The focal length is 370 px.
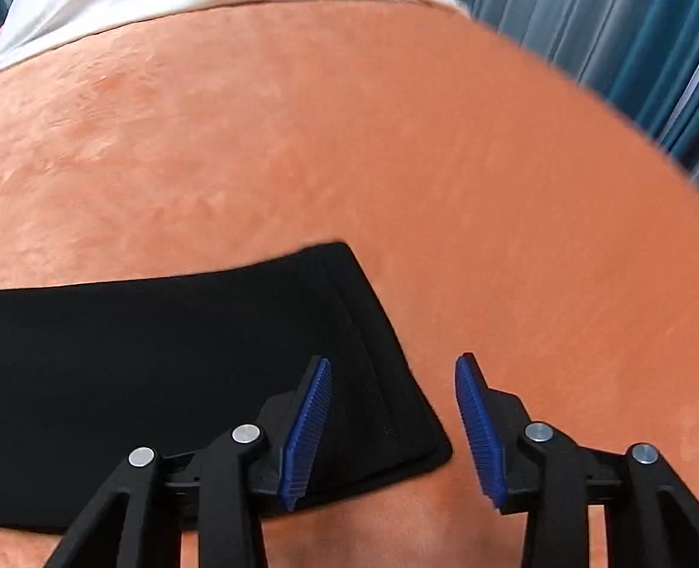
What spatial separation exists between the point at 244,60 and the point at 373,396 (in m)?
0.461

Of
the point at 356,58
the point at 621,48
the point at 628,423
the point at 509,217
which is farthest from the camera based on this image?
the point at 621,48

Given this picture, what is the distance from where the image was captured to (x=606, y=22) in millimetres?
745

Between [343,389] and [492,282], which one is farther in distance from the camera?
[492,282]

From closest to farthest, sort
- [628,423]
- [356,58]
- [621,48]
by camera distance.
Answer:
1. [628,423]
2. [356,58]
3. [621,48]

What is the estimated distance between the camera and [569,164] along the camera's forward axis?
1.061 feet

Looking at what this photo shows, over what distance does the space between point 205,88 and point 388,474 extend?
41.4cm

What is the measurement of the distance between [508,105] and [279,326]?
40.7 cm

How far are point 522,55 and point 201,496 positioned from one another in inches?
33.42

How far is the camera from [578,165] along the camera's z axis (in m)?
0.326

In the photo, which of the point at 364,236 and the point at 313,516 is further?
the point at 364,236

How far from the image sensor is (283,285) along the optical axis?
0.197 meters

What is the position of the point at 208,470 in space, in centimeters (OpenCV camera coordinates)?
(-3.1, 3.9, 6.7)

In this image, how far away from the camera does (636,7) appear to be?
0.608m

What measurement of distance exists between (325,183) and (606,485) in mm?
248

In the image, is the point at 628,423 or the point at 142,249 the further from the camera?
the point at 142,249

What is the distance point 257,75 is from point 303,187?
0.234 metres

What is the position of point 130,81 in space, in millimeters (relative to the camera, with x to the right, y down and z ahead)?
(-302, -260, 370)

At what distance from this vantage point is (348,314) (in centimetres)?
19.0

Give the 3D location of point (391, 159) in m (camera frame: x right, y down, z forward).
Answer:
(0.033, -0.102, 0.288)

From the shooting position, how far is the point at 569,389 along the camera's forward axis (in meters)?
0.170

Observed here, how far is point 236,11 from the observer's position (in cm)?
61.6

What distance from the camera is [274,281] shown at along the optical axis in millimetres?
199
